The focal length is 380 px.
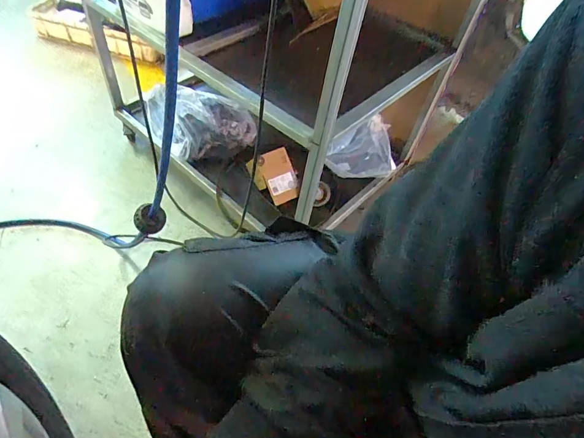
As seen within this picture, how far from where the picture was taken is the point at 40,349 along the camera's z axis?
82.3 centimetres

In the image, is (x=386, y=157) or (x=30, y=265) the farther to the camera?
(x=386, y=157)

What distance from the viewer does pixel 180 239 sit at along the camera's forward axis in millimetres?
1046

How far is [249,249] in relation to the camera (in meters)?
0.412

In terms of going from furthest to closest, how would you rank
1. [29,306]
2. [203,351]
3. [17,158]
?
[17,158], [29,306], [203,351]

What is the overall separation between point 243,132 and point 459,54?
0.590 m

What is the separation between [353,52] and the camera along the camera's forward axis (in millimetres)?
577

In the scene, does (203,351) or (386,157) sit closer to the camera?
(203,351)

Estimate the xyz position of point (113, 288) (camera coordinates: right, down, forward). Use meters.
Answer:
(-0.456, 0.177, 0.935)

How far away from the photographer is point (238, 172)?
1161 millimetres

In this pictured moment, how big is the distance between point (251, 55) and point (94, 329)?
0.773 meters

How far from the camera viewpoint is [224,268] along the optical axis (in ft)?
1.241

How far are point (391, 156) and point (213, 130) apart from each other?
21.43 inches

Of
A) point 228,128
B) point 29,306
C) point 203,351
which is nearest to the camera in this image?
point 203,351

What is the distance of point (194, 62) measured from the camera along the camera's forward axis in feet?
2.547

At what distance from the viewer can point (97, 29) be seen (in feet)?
3.214

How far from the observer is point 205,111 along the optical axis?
100.3 centimetres

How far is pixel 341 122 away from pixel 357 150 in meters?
0.407

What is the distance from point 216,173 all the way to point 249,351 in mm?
834

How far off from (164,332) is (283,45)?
2.611 feet

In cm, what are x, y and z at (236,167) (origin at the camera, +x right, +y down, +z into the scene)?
(-17.2, -15.7, 115.1)

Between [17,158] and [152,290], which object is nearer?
[152,290]

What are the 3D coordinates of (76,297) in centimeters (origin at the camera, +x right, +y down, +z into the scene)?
(-54.0, 19.7, 91.3)
